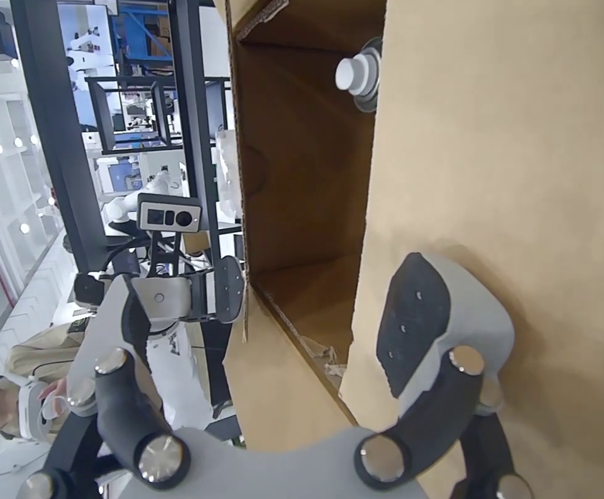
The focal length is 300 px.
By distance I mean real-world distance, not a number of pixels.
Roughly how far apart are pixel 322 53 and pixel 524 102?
22.4 cm

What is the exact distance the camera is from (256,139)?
26.9 cm

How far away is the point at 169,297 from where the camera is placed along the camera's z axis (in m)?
0.279

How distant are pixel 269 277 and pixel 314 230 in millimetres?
73

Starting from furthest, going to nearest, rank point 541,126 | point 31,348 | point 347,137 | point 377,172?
1. point 31,348
2. point 347,137
3. point 377,172
4. point 541,126

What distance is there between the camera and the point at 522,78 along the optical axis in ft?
0.226

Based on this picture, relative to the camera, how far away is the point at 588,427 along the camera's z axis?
72mm

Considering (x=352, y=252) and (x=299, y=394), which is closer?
(x=299, y=394)

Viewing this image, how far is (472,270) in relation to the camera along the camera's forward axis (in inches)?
3.50

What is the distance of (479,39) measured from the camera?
7.5 cm

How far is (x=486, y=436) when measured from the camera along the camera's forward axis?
0.074 meters

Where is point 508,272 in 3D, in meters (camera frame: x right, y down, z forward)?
(0.056, 0.007, 0.082)

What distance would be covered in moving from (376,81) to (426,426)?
6.26 inches

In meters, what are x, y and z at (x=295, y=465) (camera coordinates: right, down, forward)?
(-0.001, 0.044, 0.060)

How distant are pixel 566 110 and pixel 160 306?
0.298m

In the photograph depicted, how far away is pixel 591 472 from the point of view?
73 millimetres

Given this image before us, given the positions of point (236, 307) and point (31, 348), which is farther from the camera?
point (31, 348)

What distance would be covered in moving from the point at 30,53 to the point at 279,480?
0.817m

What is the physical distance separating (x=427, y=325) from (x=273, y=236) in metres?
0.242

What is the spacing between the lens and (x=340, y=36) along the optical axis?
0.677 feet

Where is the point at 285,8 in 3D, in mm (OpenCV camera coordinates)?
(-9, -139, 163)

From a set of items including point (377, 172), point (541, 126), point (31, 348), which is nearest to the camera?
point (541, 126)

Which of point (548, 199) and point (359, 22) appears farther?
point (359, 22)
